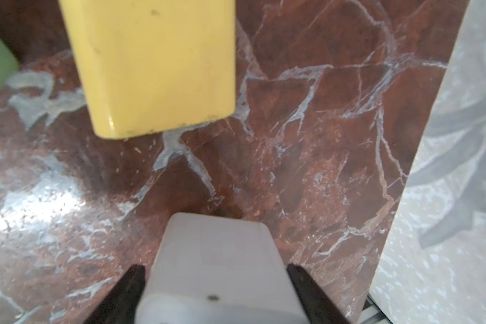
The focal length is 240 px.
Measured at the fingertips, my distance to the yellow adapter near <147, 33> is 3.3 inches.
